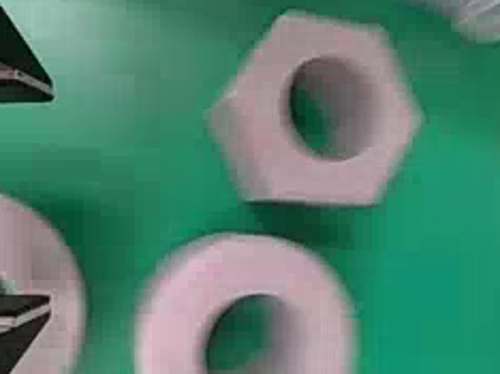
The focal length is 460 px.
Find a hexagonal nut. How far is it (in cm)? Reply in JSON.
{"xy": [253, 152], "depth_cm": 20.8}
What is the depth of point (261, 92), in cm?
20.7
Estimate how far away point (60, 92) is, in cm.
23.2
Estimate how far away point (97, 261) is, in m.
0.234
